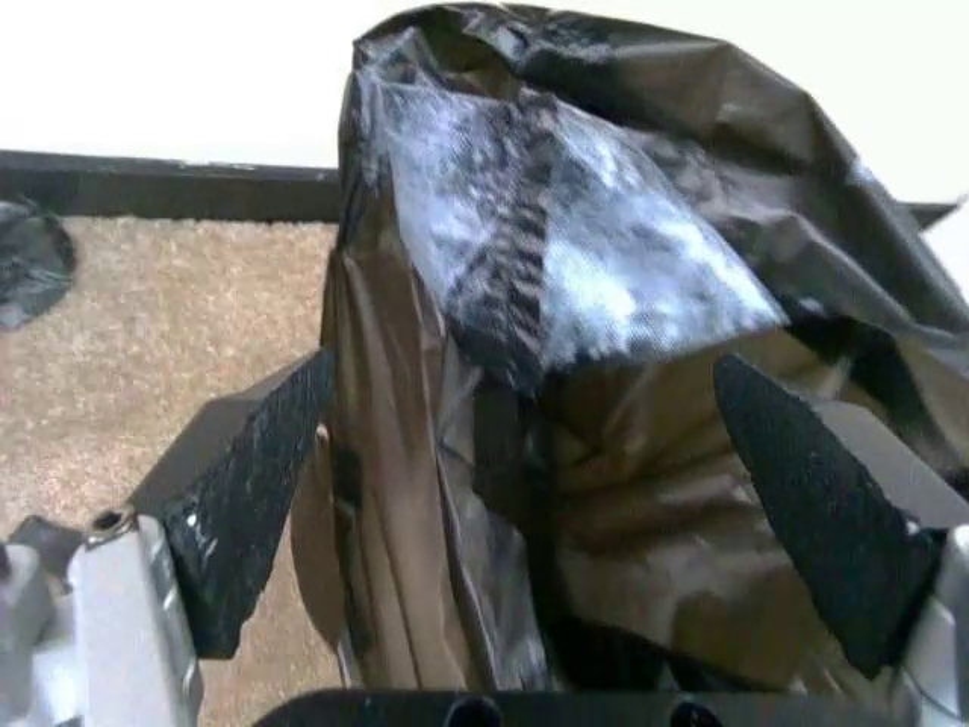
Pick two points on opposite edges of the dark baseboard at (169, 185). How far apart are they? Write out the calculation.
Real size ~ 4.2 cm
Opposite edges: (168, 217), (171, 162)
Size in pixels = sqrt((171 - 168)**2 + (217 - 162)**2) = 55 px
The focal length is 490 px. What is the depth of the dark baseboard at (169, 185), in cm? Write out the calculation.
Distance = focal length * real size / size in pixels = 490 * 4.2 / 55 = 37.4 cm
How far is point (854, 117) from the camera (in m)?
0.53
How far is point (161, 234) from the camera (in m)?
0.41
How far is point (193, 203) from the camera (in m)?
0.41
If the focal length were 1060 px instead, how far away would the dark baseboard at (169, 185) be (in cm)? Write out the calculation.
Distance = focal length * real size / size in pixels = 1060 * 4.2 / 55 = 80.9 cm
